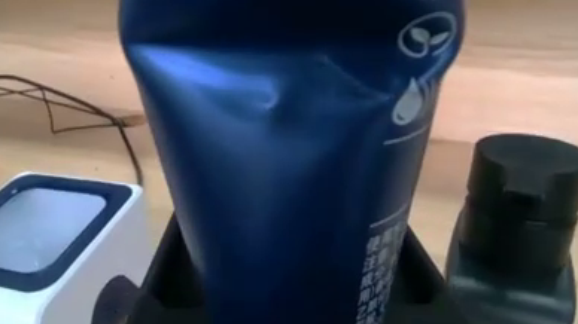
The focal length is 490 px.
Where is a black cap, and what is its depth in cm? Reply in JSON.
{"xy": [531, 170], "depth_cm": 12.3}
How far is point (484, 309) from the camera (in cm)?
13.5
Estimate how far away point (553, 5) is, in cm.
41.2
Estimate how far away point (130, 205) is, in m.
0.273
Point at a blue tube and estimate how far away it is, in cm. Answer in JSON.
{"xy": [292, 6], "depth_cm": 4.4}
